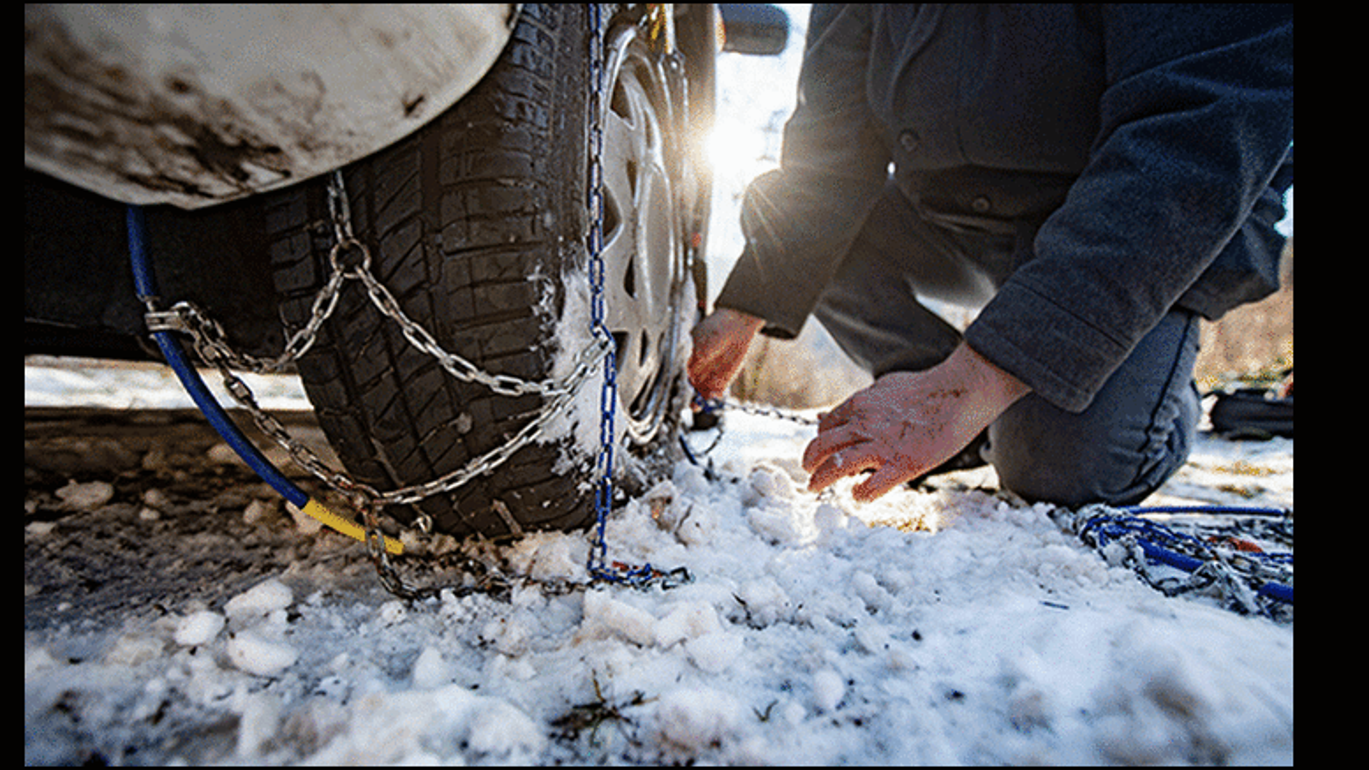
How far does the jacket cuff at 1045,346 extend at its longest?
~5.0 in
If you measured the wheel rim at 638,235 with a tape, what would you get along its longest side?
~14.4 in
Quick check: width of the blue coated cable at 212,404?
~0.4 in
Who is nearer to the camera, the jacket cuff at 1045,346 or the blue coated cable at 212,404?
The blue coated cable
